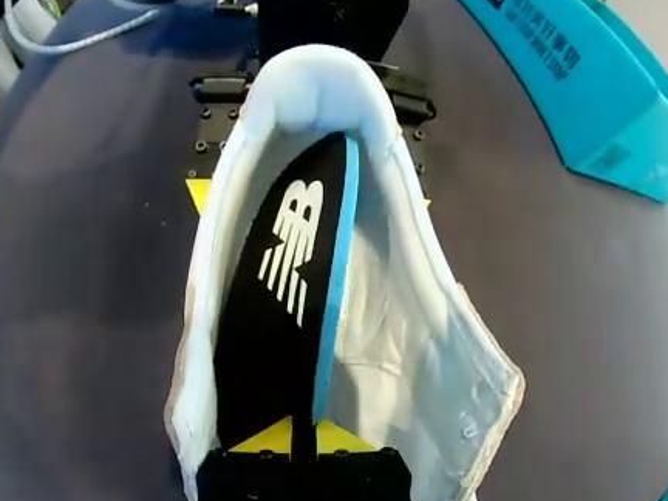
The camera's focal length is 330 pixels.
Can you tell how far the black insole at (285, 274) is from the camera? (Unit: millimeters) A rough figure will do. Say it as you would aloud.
One hundred seven millimetres.
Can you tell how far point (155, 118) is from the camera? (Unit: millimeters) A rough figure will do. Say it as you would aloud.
Two hundred sixteen millimetres.
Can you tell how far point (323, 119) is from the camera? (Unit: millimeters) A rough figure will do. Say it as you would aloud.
One hundred seven millimetres.
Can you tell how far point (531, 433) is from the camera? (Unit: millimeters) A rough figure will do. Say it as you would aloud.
One hundred sixty-nine millimetres.
